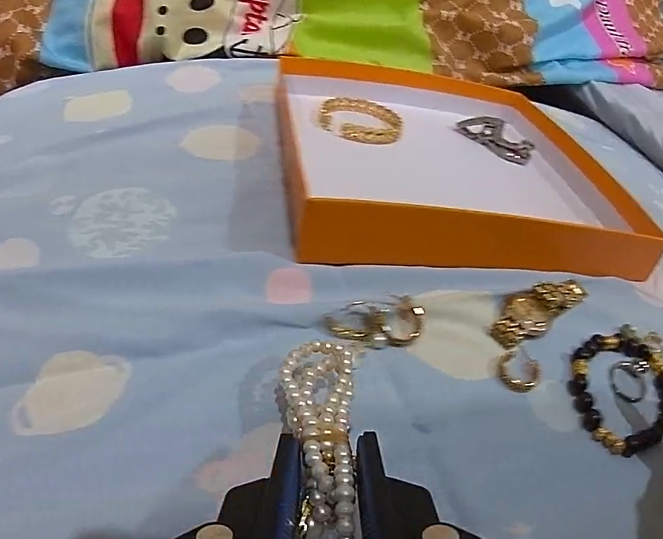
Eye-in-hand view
pixel (x=15, y=24) distance from the orange tray at (x=480, y=229)	454 mm.
straight-line distance pixel (x=567, y=141) to pixel (x=558, y=4)	334 mm.
lens-to-orange tray at (x=480, y=229) distance	193 mm.
pixel (x=15, y=24) camera depth	335 mm.
range to pixel (x=477, y=469)	138 mm.
